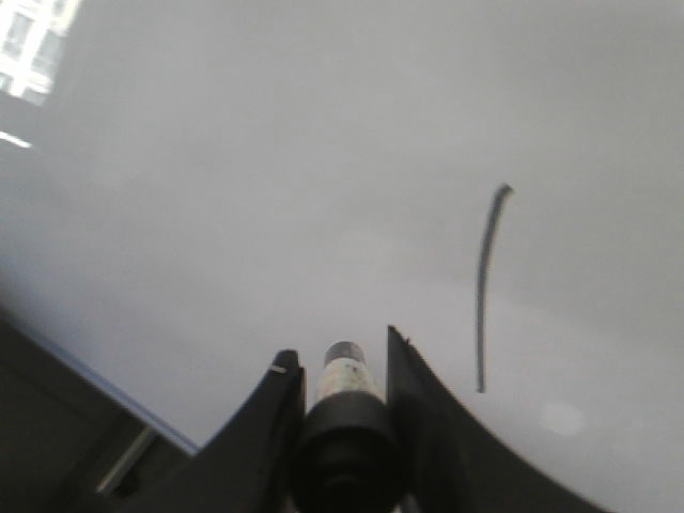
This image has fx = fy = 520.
**Question:** Of the two, the surface at (95, 89) and the surface at (570, 28), which one is farther back?
**Answer:** the surface at (95, 89)

**Question:** Of the two, the surface at (419, 435) and the surface at (479, 406), which one is farther back?
**Answer:** the surface at (479, 406)

**Question:** Of the two, the surface at (672, 367) and the surface at (40, 442), which one is farther back?
**Answer:** the surface at (40, 442)

**Question:** How far is the surface at (66, 317) from me, looking through this camera?
**Answer:** 545 millimetres

**Question:** In the actual world, the surface at (419, 435) is how far from the surface at (40, 442)?
**Answer:** 1205 millimetres

**Question:** I'd like to know the distance between the surface at (672, 367) and the surface at (95, 89).
**Answer:** 408 millimetres

